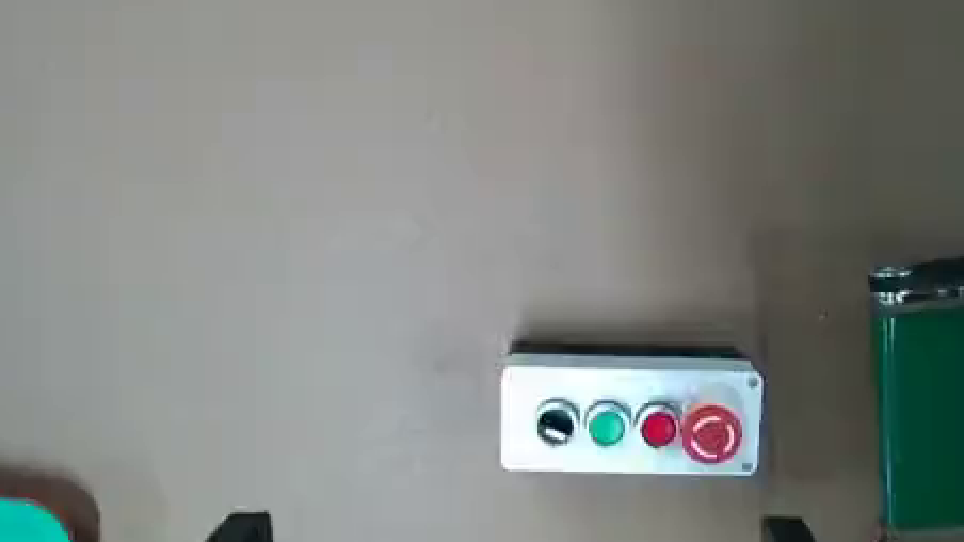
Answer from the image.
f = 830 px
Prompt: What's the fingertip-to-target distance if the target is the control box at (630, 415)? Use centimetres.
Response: 38.8

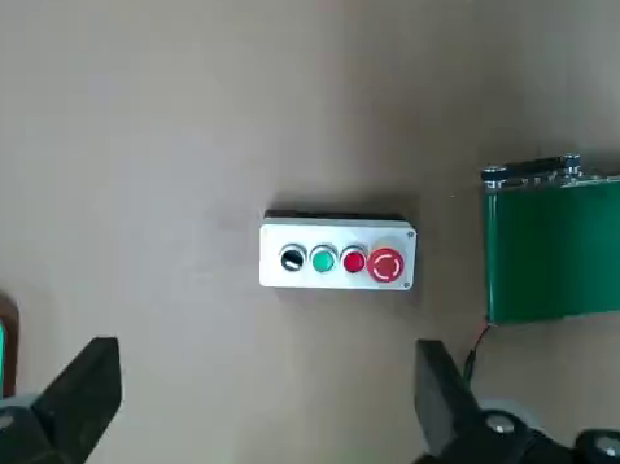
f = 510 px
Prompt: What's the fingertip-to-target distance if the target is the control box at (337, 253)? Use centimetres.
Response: 39.4

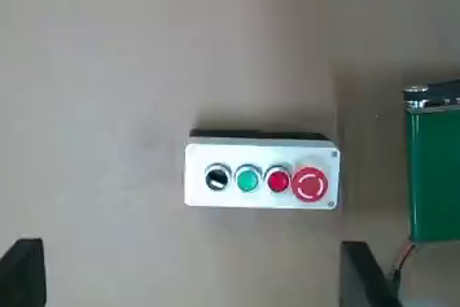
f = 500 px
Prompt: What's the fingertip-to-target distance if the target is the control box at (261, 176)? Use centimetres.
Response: 39.7

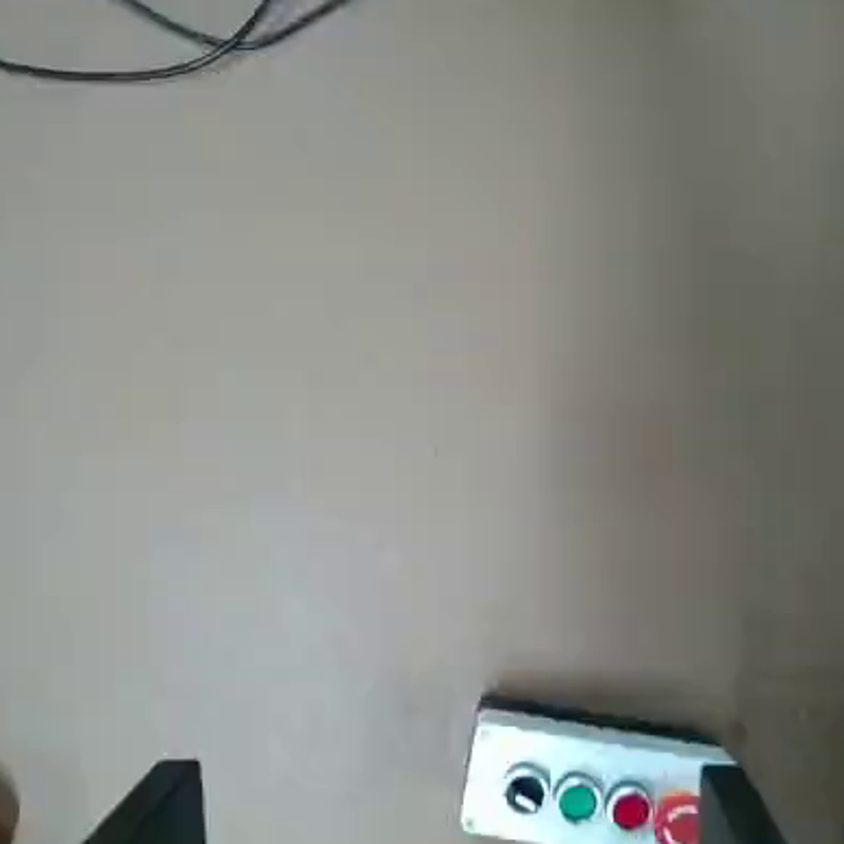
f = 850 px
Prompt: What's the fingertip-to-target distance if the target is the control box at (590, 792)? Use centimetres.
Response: 39.1

